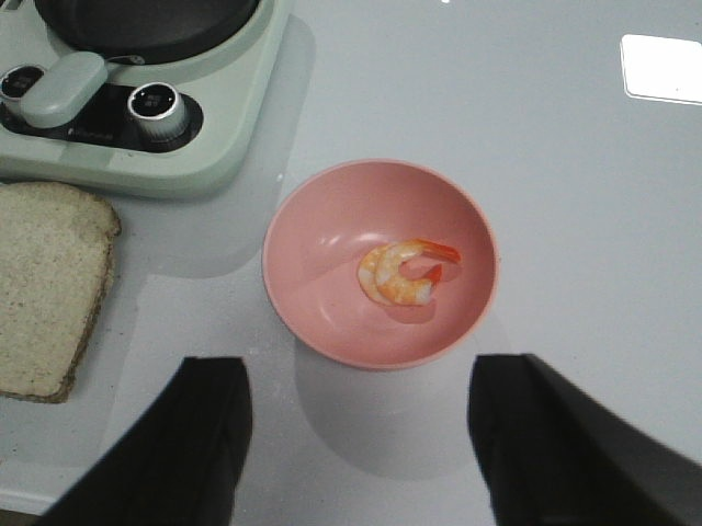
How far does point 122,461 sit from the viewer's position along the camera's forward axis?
81 mm

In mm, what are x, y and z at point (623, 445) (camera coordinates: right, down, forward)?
(39, 28, 78)

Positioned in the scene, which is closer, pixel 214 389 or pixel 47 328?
pixel 214 389

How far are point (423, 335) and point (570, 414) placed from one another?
9.69 inches

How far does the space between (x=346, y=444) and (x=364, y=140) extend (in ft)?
0.738

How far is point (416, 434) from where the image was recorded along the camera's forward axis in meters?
0.319

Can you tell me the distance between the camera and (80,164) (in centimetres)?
33.8

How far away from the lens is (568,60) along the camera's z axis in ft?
1.506

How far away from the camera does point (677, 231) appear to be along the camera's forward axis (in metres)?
0.381

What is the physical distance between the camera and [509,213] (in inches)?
15.32

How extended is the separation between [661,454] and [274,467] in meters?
0.268

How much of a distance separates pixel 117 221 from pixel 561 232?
301mm

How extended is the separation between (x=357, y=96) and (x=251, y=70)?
0.326 feet

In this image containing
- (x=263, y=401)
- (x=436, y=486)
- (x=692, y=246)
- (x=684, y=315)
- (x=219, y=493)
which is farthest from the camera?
(x=692, y=246)

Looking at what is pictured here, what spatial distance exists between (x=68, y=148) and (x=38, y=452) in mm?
183

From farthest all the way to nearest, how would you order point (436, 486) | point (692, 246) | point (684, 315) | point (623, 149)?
point (623, 149) → point (692, 246) → point (684, 315) → point (436, 486)

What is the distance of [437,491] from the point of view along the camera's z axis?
305 mm

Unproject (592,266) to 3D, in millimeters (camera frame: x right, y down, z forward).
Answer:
(166, 11, 369)

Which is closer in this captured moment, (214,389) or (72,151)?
(214,389)

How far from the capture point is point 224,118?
0.355 m

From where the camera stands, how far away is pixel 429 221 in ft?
1.144

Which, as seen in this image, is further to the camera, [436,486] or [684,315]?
[684,315]

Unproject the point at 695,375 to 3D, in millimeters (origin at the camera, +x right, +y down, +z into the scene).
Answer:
(214, 77, 335)
